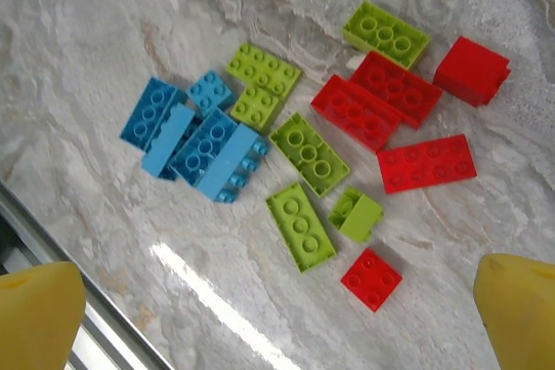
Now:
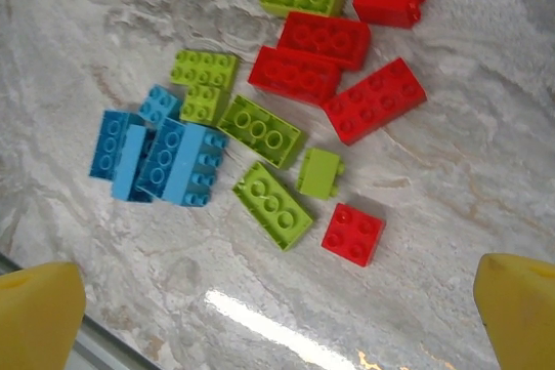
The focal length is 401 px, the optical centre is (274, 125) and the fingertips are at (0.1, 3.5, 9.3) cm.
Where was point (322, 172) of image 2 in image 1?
[364, 219]
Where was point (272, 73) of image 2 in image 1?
[337, 104]
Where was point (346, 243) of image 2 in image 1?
[365, 287]
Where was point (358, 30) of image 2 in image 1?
[433, 94]
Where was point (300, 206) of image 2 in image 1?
[327, 235]
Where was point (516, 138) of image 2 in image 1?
[540, 241]
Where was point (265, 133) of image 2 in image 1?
[315, 160]
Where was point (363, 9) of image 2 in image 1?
[443, 77]
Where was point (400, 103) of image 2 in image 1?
[451, 176]
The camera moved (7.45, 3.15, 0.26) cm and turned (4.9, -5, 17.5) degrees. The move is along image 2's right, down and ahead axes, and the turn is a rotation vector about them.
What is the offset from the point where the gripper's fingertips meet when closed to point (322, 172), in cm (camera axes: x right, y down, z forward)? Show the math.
Same point in image 1: (364, 219)
Lens distortion: small
Corrected for the turn = (364, 219) rotated by (-4.9, 5, -17.5) degrees = (434, 220)
Shift in x = 434 - 322 = 112 px
Pixels from centre = 434 - 274 = 160 px
Depth = (focal length * move right - pixels from centre * move ahead) / shift = (401 * 7.45 - 160 * 0.26) / 112 = (2987.45 - 41.6) / 112 = 2945.85 / 112 = 26.3 cm
Right of the camera = (x - centre x) * depth / focal length = (322 - 274) * 26.3 / 401 = 3.1 cm
Down from the camera = (y - centre y) * depth / focal length = (172 - 125) * 26.3 / 401 = 3.1 cm
Offset = (right, down, depth) - fingertips = (3.1, 3.1, 26.3) - (0.1, 3.5, 9.3) = (3.0, -0.4, 17.0) cm
Would the fingertips close on that exact spot? no
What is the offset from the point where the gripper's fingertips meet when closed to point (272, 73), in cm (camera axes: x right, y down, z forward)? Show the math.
Same point in image 1: (337, 104)
Lens distortion: small
Corrected for the turn = (337, 104) rotated by (-4.9, 5, -17.5) degrees = (368, 114)
Shift in x = 368 - 272 = 96 px
Pixels from centre = 368 - 274 = 94 px
Depth = (focal length * move right - pixels from centre * move ahead) / shift = (401 * 7.45 - 94 * 0.26) / 96 = (2987.45 - 24.44) / 96 = 2963.01 / 96 = 30.9 cm
Right of the camera = (x - centre x) * depth / focal length = (272 - 274) * 30.9 / 401 = -0.2 cm
Down from the camera = (y - centre y) * depth / focal length = (73 - 125) * 30.9 / 401 = -4.0 cm
Offset = (right, down, depth) - fingertips = (-0.2, -4.0, 30.9) - (0.1, 3.5, 9.3) = (-0.3, -7.5, 21.6) cm
Would the fingertips close on that exact spot? no
